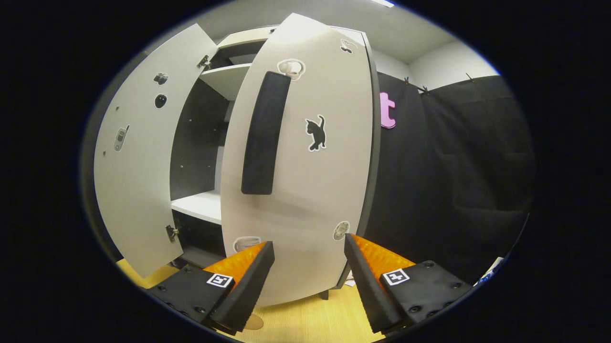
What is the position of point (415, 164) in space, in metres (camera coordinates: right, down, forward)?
(0.744, -0.082, 0.844)

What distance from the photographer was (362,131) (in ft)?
0.898

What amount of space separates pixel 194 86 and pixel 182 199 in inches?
16.19

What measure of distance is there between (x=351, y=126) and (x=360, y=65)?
0.211 meters

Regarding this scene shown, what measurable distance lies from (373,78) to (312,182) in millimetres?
335

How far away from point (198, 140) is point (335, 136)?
0.475 metres

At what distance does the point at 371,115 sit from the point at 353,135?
0.277 feet

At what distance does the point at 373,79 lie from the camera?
0.282 m

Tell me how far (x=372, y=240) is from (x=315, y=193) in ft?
2.808

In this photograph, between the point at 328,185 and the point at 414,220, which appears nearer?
the point at 328,185

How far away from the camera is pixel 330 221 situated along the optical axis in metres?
0.262

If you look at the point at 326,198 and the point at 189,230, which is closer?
the point at 326,198

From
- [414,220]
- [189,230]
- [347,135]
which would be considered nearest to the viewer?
[347,135]

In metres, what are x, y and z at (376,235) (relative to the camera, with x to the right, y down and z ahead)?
(0.456, 0.443, 0.839)

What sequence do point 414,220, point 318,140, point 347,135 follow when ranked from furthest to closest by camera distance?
point 414,220
point 347,135
point 318,140

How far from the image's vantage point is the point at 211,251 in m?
0.372

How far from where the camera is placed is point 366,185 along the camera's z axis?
29.7 cm

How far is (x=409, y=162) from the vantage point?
0.842 m

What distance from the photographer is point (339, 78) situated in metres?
0.233

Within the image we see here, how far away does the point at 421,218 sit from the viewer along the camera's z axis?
0.837m

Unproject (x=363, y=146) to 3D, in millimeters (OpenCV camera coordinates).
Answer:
(114, -63, 281)

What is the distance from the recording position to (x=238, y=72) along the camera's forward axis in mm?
333
